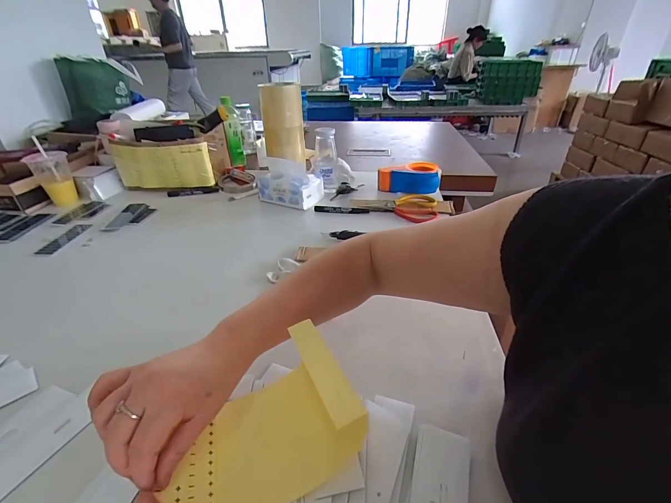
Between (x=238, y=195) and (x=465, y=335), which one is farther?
(x=238, y=195)

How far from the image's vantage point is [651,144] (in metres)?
1.84

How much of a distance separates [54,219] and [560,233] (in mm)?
971

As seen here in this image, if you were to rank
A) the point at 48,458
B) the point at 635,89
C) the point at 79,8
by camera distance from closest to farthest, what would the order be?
the point at 48,458 → the point at 79,8 → the point at 635,89

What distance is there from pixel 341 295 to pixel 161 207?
652mm

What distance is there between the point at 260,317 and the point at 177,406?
10.4 cm

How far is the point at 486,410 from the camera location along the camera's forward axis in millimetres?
367

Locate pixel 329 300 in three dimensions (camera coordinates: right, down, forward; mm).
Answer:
(-7, 54, 362)

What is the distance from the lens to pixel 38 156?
790mm

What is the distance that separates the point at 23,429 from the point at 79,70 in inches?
50.20

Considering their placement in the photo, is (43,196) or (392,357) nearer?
(392,357)

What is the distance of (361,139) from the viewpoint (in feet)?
4.40

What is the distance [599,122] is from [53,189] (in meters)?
2.87

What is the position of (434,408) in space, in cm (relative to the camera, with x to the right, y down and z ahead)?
(10.9, 17.4, 36.8)

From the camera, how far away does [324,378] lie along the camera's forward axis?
0.28 m

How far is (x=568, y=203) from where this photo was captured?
0.24 meters

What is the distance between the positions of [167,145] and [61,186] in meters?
0.29

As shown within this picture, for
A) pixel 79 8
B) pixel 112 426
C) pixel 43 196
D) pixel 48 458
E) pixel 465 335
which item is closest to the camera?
pixel 112 426

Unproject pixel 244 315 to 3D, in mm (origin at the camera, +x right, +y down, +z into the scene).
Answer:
(-90, 63, 327)

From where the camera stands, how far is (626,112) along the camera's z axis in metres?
2.02

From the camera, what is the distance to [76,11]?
127.8 centimetres

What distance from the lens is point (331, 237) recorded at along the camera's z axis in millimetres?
680

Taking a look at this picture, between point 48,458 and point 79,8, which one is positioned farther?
point 79,8
